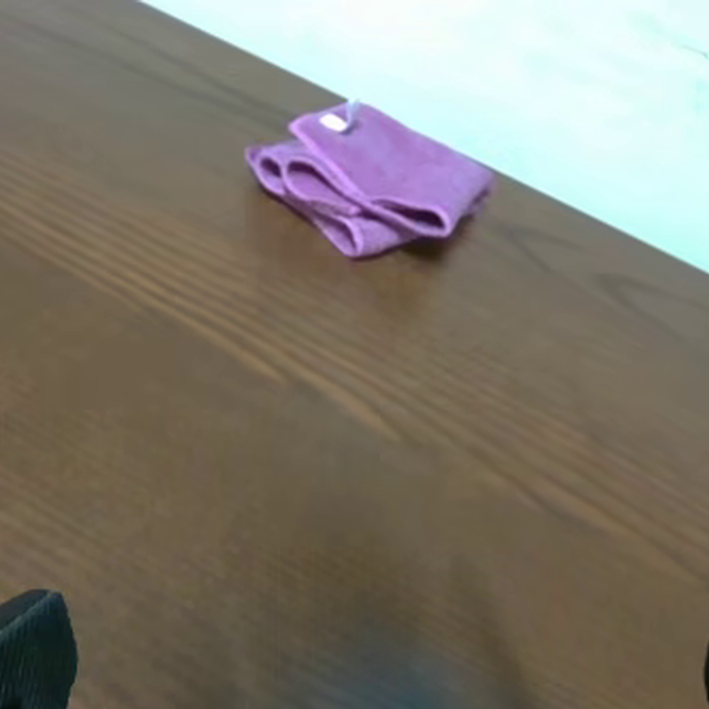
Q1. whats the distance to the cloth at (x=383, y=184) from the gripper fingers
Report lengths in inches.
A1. Straight-line range from the fingertips to the cloth: 14.6 inches.

